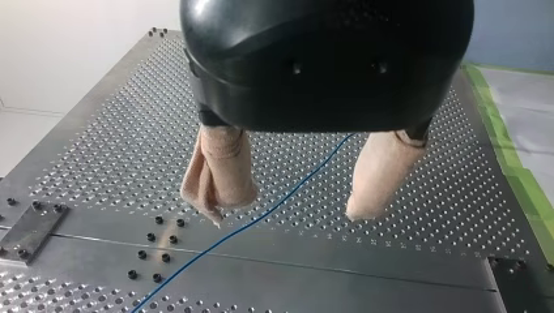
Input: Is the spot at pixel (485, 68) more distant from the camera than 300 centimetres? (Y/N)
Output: N
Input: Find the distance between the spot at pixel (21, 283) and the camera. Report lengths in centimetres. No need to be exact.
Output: About 46 centimetres.
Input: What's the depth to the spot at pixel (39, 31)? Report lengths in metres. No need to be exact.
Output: 1.59 metres or so.
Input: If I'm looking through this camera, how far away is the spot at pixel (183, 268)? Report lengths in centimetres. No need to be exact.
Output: Somewhere near 47 centimetres.
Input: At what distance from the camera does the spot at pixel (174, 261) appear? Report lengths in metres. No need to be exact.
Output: Around 0.50 metres.
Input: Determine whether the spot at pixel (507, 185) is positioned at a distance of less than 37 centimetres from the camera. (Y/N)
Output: N
